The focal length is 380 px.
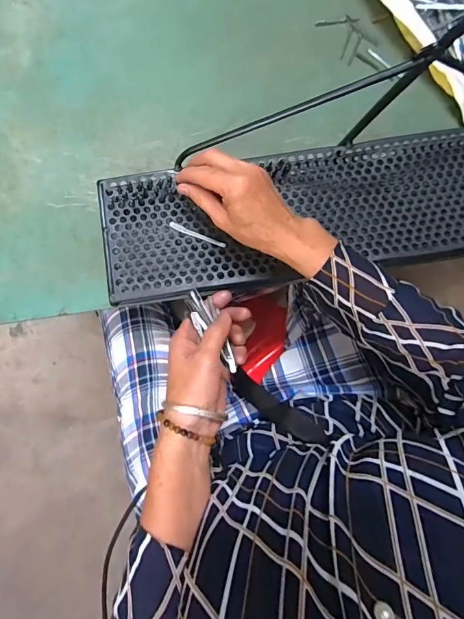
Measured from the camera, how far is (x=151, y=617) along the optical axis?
351 mm

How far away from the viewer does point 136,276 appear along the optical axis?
412mm

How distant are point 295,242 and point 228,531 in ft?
0.780

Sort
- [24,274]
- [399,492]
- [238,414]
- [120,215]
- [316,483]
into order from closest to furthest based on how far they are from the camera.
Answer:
[399,492], [316,483], [120,215], [24,274], [238,414]

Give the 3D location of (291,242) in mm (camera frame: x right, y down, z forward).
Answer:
(53, -68, 362)

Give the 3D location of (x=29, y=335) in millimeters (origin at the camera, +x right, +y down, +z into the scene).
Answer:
(-560, 60, 1025)

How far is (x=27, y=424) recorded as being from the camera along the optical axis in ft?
3.428

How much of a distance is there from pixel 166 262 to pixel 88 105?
0.869 ft

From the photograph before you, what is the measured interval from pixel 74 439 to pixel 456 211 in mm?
1025

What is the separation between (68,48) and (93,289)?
1.144 feet

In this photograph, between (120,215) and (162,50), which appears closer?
(120,215)

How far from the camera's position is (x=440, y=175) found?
1.554 feet

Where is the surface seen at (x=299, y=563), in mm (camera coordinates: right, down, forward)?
(38, 150, 286)

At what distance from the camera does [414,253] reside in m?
0.465

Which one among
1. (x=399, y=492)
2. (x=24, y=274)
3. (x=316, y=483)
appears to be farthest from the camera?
(x=24, y=274)

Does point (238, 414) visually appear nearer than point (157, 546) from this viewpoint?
No

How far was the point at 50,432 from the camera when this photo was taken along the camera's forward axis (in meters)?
1.066

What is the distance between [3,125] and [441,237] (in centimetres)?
57.6

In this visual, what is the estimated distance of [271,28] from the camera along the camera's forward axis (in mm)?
505

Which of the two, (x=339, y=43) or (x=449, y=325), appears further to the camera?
(x=339, y=43)

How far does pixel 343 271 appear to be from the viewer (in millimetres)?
364

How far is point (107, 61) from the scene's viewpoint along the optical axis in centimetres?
46.8

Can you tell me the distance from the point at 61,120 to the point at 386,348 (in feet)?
1.562
